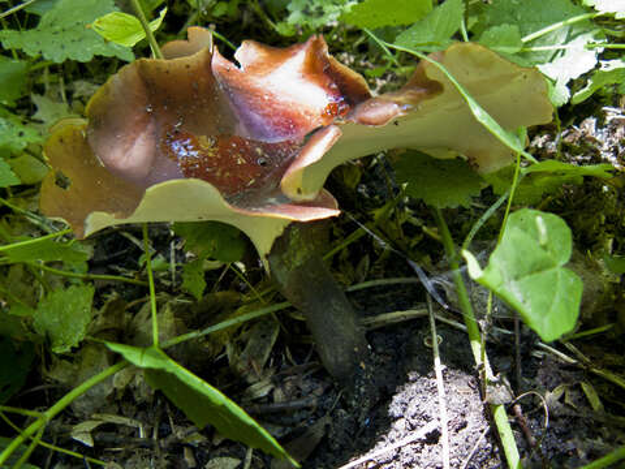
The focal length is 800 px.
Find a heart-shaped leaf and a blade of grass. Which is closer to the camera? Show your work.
Heart-shaped leaf: pixel (534, 272), depth ≈ 17.5 cm
Blade of grass: pixel (151, 287), depth ≈ 23.5 cm
Compare the depths: 17.5 < 23.5
Answer: heart-shaped leaf
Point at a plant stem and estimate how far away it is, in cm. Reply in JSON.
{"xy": [466, 98], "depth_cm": 19.1}
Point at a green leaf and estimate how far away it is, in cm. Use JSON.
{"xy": [199, 399], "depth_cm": 19.2}
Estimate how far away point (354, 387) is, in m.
0.24
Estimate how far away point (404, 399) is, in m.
0.23
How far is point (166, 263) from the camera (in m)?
0.28
